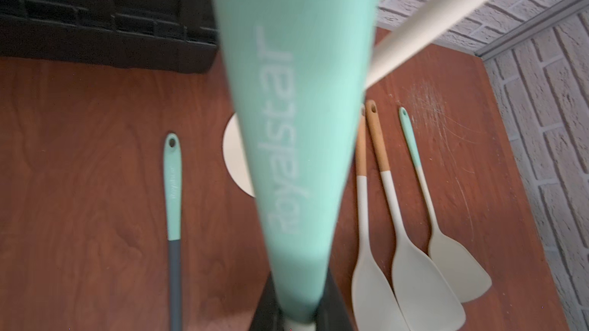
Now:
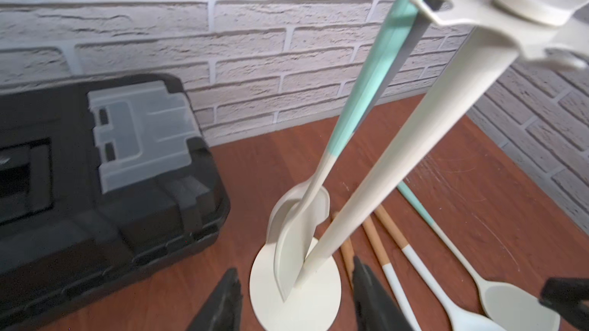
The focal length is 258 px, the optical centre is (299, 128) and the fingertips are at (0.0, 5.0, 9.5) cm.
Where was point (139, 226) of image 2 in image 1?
out of view
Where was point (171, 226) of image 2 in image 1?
[165, 3]
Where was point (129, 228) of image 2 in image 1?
out of view
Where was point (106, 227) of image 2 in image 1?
out of view
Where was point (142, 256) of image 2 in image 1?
[125, 19]
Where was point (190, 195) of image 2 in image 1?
out of view
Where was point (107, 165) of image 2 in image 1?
out of view
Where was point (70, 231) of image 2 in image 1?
out of view
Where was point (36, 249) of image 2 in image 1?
out of view
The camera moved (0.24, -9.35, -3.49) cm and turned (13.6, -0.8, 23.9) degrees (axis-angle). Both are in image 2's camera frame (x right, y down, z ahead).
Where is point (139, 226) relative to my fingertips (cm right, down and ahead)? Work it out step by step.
Match in image 1: out of view, so can't triangulate
Depth ≈ 24.7 cm
Right of the camera ≈ -15.4 cm
Down from the camera ≈ 8.8 cm
Offset = (right, down, depth) - fingertips = (-15.4, 8.8, 24.7) - (0.0, 5.0, 9.5) = (-15.4, 3.8, 15.2) cm
Is that point where the fingertips would close? no
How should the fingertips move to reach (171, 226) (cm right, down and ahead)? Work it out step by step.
Match in image 1: (165, 3)
Lens distortion: small, but non-square pixels can throw off triangulation
Depth ≈ 27.0 cm
Right of the camera ≈ -13.5 cm
Down from the camera ≈ 9.6 cm
Offset = (right, down, depth) - fingertips = (-13.5, 9.6, 27.0) - (0.0, 5.0, 9.5) = (-13.5, 4.6, 17.5) cm
Is that point where the fingertips would close? no
